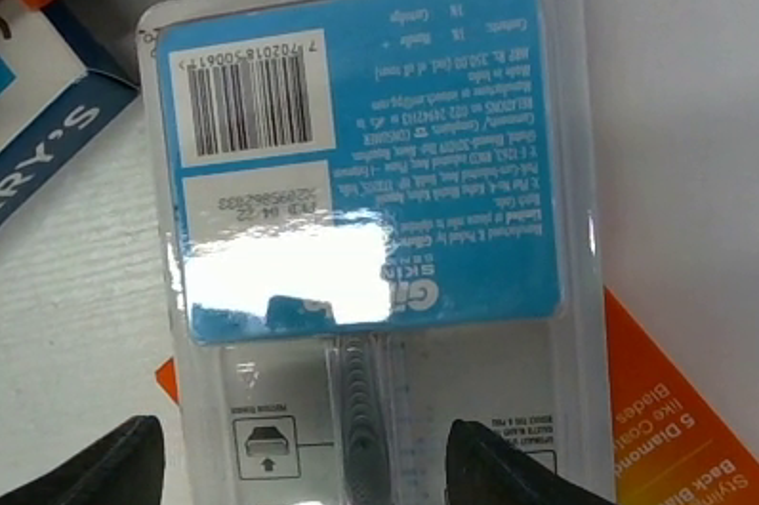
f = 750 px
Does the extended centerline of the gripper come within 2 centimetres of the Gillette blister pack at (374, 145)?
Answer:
No
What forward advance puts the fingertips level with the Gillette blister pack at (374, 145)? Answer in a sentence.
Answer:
The approach depth from the fingertips to the Gillette blister pack at (374, 145) is about 4.9 centimetres.
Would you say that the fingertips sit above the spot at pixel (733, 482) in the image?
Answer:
Yes.
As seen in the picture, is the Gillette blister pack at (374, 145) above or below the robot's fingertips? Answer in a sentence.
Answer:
The Gillette blister pack at (374, 145) appears above the robot's fingertips in the picture.
